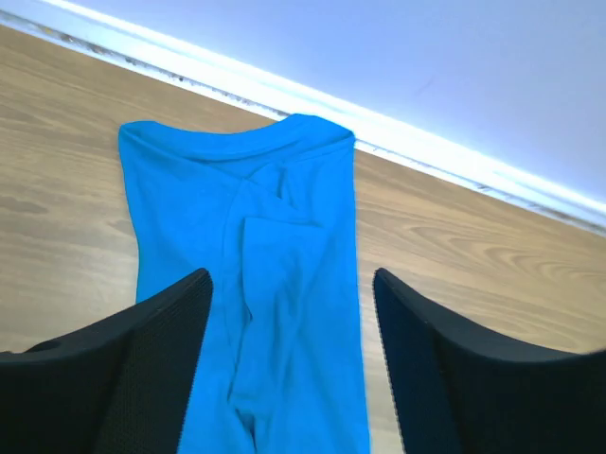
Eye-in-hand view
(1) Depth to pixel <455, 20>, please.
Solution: Depth: 11.0 inches.
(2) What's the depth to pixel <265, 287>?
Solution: 13.6 inches, roughly.
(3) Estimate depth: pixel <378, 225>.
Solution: It's 15.1 inches away.
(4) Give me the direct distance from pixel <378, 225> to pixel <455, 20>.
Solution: It's about 7.5 inches.
